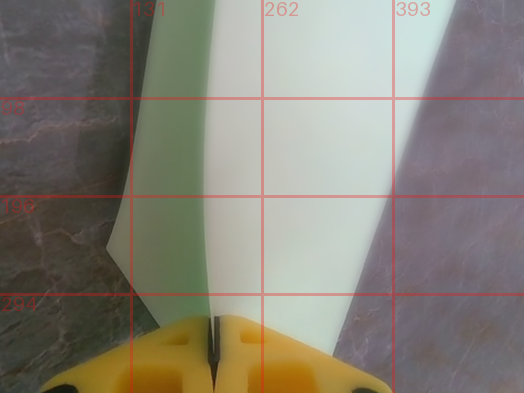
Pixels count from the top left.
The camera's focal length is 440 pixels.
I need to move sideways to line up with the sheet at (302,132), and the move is 24 millimetres right.
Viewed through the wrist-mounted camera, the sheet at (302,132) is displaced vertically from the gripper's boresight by 30 millimetres up.
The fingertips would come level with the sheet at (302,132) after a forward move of 46 millimetres.
